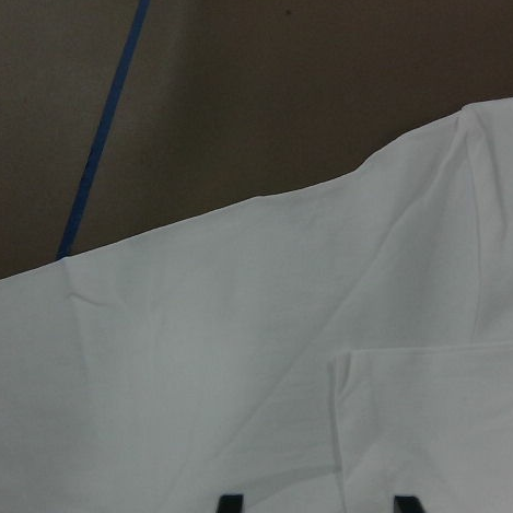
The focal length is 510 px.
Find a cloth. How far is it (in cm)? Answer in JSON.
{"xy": [146, 373], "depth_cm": 30.5}
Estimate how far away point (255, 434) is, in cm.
27.9
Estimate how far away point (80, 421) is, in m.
0.307
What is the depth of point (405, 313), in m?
0.277
